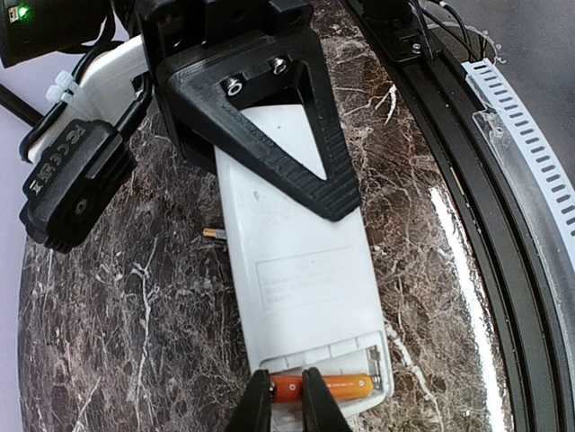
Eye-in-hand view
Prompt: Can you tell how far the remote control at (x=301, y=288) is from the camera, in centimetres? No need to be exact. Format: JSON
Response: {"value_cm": 11}

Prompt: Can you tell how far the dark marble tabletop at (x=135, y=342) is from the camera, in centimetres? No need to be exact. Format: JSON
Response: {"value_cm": 30}

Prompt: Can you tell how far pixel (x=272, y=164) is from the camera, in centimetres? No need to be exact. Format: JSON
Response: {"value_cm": 11}

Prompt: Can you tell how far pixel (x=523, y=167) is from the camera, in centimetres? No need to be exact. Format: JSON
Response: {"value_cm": 22}

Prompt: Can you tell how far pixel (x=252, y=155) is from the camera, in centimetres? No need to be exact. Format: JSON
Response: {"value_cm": 11}

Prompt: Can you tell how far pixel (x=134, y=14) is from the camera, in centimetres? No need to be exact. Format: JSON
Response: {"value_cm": 12}

